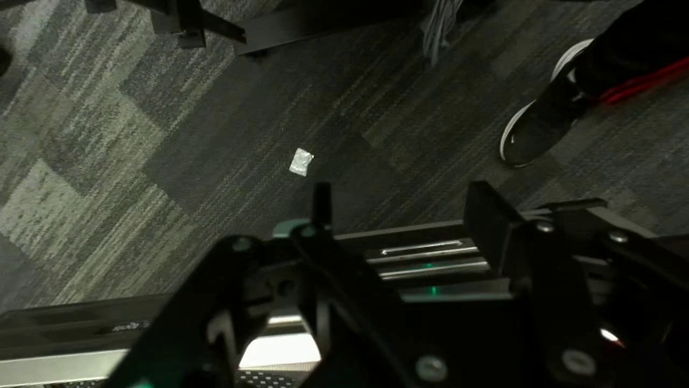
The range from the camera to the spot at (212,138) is 107.5 cm.
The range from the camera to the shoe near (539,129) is 94.0 cm.
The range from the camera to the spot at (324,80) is 101.0 cm.
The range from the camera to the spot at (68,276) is 121.9 cm.
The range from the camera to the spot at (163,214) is 113.4 cm.
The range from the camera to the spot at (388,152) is 102.2 cm.
